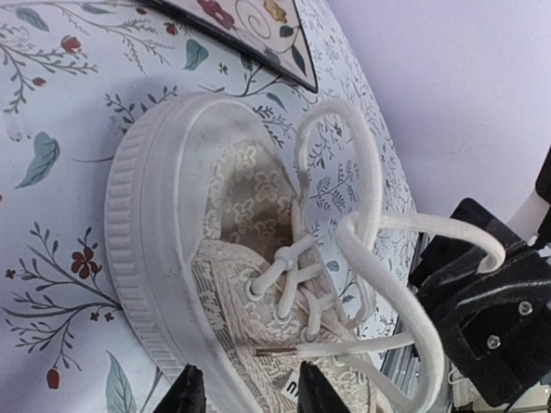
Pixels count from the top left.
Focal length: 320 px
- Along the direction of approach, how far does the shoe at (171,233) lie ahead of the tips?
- 3.0 centimetres.
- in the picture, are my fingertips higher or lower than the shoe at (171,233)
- Lower.
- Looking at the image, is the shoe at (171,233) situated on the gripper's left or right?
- Left.
